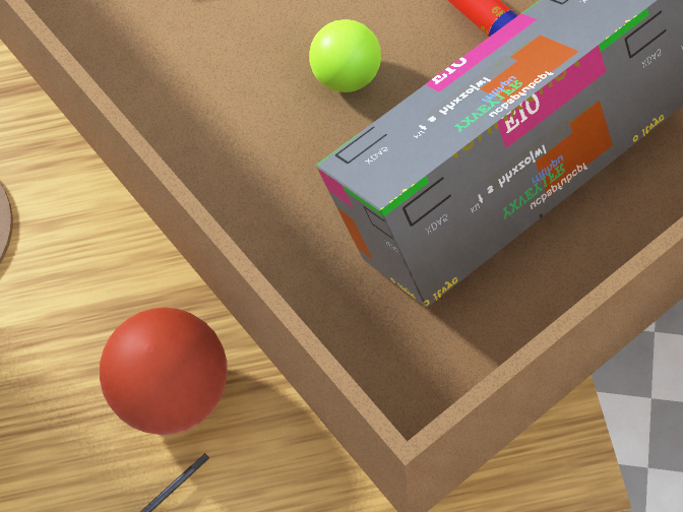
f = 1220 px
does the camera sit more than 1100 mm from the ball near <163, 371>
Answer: no
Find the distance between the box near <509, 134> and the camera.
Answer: 626 mm
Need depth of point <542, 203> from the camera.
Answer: 659 mm
